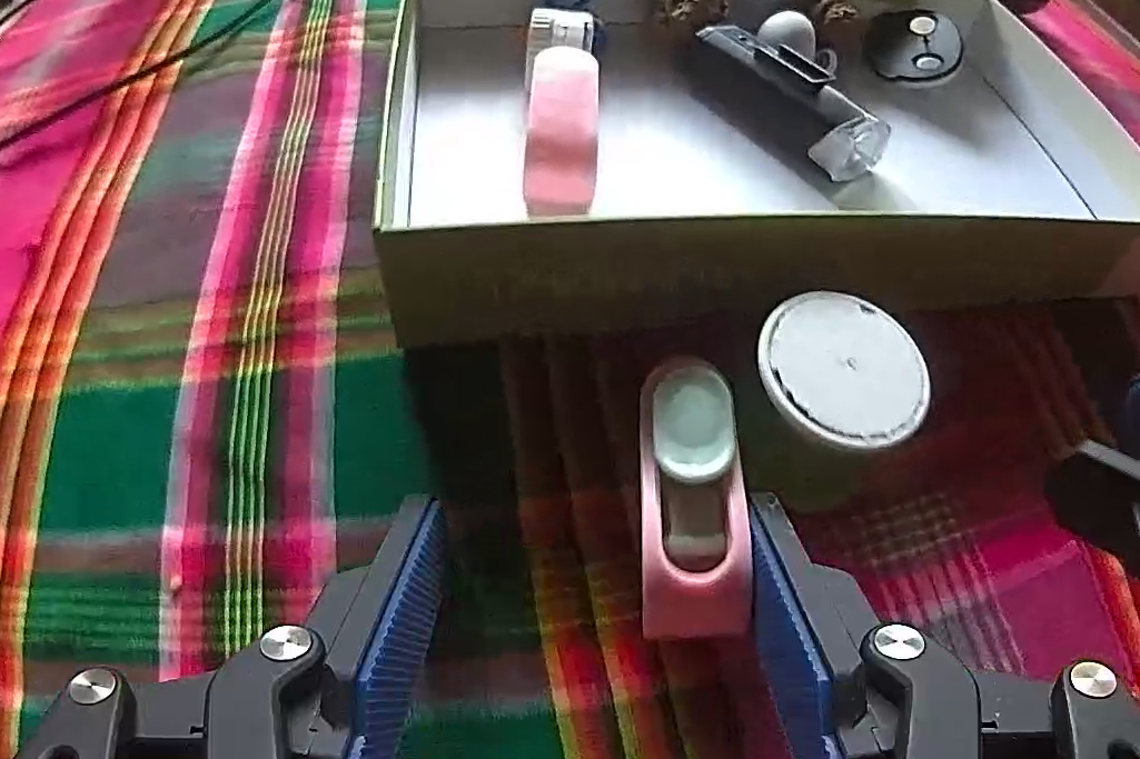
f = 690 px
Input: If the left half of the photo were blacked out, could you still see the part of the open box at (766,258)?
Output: Yes
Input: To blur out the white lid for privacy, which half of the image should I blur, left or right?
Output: Right
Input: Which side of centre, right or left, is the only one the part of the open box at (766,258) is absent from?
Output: Left
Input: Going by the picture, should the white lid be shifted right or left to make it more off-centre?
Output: Right
